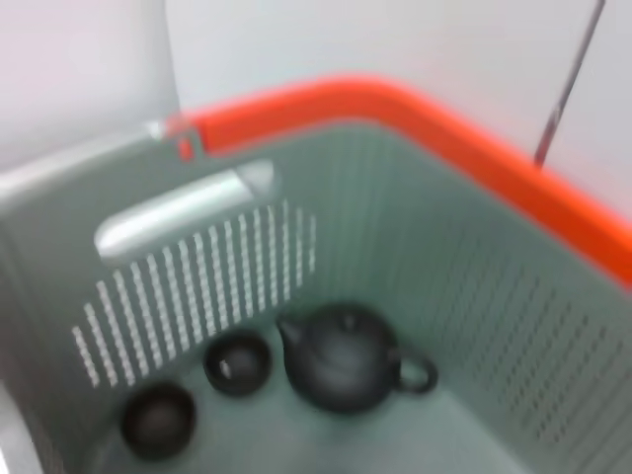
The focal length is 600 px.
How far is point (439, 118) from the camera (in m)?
0.33
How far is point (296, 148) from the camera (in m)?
0.36
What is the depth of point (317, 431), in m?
0.41
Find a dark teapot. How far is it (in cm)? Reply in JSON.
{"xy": [343, 357], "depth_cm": 38.9}
